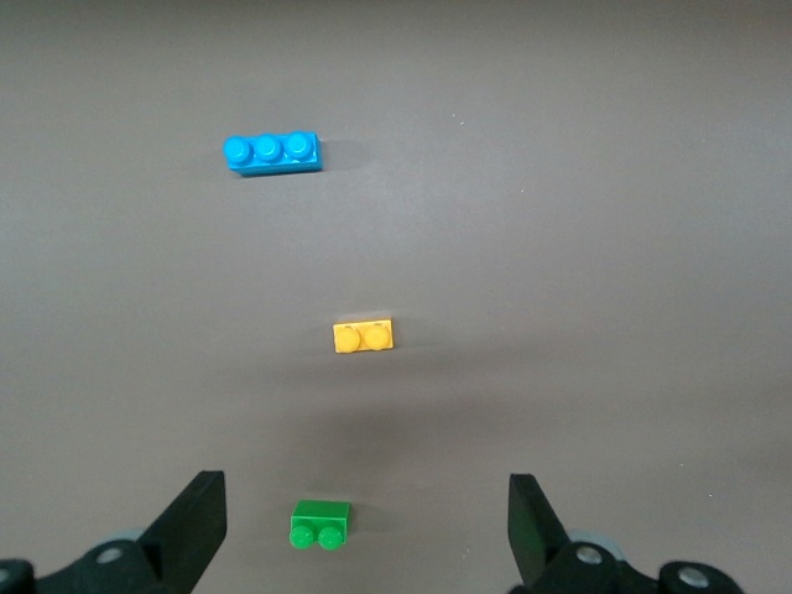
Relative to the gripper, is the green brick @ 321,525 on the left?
yes
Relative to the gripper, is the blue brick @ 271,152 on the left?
yes
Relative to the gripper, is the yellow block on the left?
yes
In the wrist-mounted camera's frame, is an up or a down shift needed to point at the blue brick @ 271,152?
up
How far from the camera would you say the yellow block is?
0.51 m
